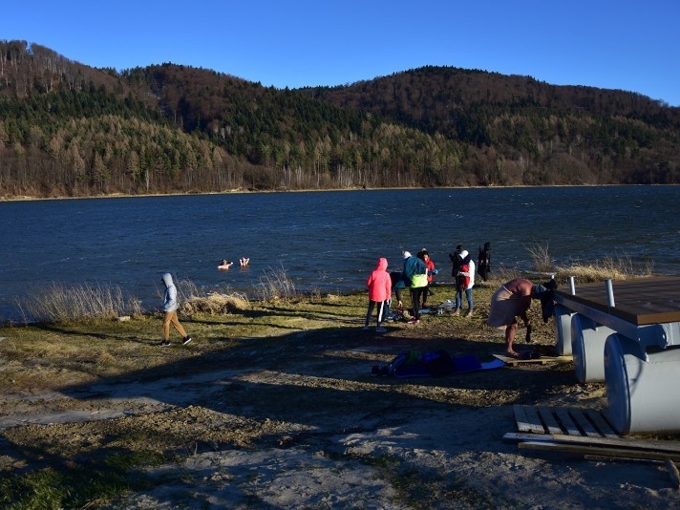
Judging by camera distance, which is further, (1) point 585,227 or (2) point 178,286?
(1) point 585,227

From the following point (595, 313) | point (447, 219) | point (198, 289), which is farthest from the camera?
point (447, 219)

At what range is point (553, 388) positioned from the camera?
27.2 ft

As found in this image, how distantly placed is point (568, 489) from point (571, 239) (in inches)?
1573

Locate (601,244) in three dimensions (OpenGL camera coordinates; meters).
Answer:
(14.55, 0.55, -38.74)

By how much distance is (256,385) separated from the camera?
985 cm

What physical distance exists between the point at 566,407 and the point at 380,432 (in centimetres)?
200

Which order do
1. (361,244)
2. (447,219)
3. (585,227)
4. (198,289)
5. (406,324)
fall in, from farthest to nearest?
(447,219) → (585,227) → (361,244) → (198,289) → (406,324)

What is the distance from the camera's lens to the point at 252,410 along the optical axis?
8.52 meters

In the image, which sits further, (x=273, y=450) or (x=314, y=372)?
(x=314, y=372)

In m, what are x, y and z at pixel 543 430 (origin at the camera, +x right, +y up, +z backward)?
(1.84, -1.58, -6.24)

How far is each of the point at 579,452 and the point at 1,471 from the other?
541cm

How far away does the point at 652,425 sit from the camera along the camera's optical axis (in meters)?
6.04

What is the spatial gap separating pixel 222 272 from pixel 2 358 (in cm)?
1763

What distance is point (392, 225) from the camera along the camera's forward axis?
57.0 meters

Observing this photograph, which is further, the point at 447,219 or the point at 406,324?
the point at 447,219

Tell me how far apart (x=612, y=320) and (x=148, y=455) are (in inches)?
187

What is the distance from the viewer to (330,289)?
23.9m

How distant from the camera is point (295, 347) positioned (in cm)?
1290

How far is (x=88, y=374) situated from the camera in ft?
38.4

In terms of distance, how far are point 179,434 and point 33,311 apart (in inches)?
599

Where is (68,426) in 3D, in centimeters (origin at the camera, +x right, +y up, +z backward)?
(-331, -209, -828)

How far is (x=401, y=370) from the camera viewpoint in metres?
9.69
